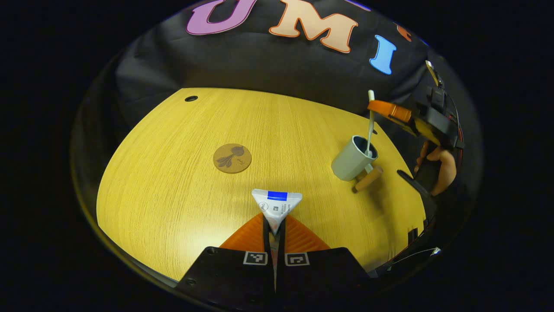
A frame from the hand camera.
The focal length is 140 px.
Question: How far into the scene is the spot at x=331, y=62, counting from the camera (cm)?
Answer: 43.7 cm

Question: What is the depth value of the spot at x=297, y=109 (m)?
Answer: 0.546 m

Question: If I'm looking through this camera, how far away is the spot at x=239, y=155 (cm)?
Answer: 31.2 cm

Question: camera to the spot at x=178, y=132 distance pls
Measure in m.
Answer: 0.317 m

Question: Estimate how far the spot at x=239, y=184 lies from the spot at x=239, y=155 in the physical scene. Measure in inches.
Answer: 3.3 in

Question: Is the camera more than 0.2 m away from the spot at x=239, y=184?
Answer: Yes

